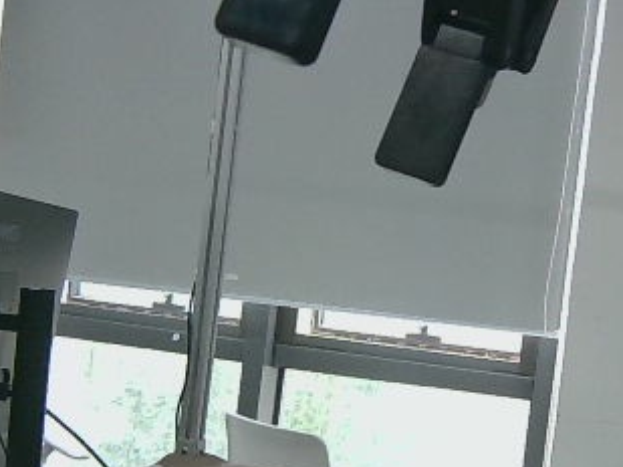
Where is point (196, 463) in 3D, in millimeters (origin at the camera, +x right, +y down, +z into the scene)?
(-161, 325, 1322)

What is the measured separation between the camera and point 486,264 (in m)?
2.499

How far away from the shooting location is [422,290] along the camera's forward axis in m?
2.543

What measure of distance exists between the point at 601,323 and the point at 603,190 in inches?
13.60

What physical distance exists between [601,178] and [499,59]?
2.244 meters

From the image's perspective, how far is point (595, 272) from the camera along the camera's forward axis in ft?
7.733

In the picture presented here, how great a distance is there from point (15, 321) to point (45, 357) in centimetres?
6.7

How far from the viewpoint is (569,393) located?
7.691ft

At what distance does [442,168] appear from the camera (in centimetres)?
25.3

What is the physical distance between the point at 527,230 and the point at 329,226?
0.547 metres

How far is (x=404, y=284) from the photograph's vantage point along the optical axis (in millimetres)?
2557

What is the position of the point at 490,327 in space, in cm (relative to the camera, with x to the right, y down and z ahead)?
(48.4, 25.3, 248.8)

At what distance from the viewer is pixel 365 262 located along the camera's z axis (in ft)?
8.498

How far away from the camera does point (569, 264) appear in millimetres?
2400

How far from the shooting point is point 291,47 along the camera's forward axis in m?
0.181

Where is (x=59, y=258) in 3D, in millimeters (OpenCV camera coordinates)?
(-355, 38, 1378)
